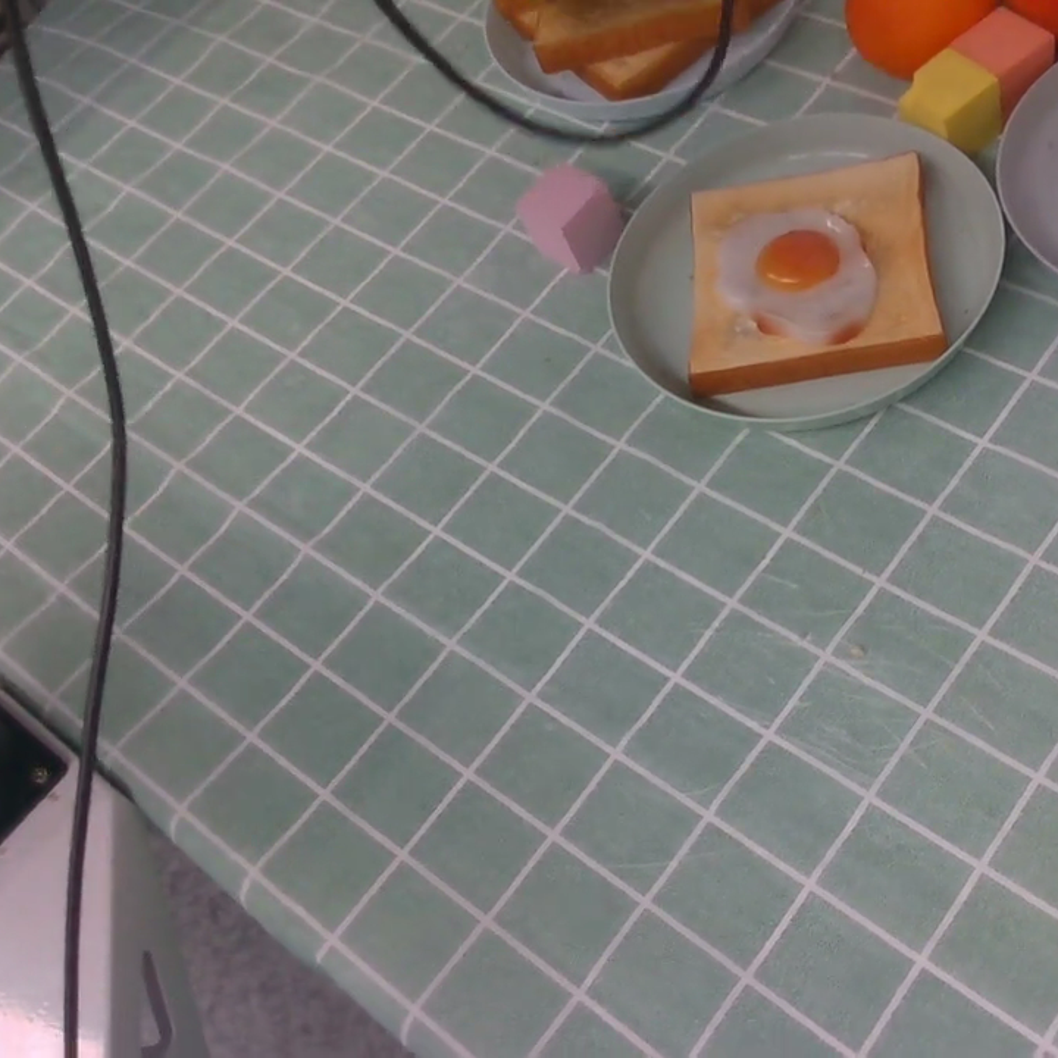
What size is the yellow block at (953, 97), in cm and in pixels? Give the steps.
Actual size ≈ 4.8 cm
Endpoints: (915, 78), (1002, 123)
Size in pixels = sqrt((1002 - 915)^2 + (123 - 78)^2) = 98 px
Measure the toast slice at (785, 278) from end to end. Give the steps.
Actual size ≈ 10.9 cm
Endpoints: (694, 294), (927, 255)
Size in pixels = sqrt((927 - 694)^2 + (294 - 255)^2) = 236 px
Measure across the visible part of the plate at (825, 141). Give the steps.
Actual size ≈ 18.5 cm
Endpoints: (622, 348), (995, 199)
Size in pixels = sqrt((995 - 622)^2 + (348 - 199)^2) = 402 px
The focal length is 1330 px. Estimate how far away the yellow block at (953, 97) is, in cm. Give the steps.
Depth = focal length * actual size / size in pixels = 1330 * 4.8 / 98 = 65.1 cm
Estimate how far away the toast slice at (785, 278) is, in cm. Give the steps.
Depth = focal length * actual size / size in pixels = 1330 * 10.9 / 236 = 61.4 cm
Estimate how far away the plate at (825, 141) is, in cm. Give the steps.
Depth = focal length * actual size / size in pixels = 1330 * 18.5 / 402 = 61.2 cm
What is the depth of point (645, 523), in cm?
58.8
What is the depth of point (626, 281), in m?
0.64
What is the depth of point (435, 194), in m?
0.73
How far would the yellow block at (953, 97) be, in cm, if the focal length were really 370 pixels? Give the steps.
Depth = focal length * actual size / size in pixels = 370 * 4.8 / 98 = 18.1 cm
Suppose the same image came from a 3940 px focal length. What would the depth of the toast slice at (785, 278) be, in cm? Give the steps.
Depth = focal length * actual size / size in pixels = 3940 * 10.9 / 236 = 182.0 cm
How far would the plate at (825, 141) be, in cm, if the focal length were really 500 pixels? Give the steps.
Depth = focal length * actual size / size in pixels = 500 * 18.5 / 402 = 23.0 cm
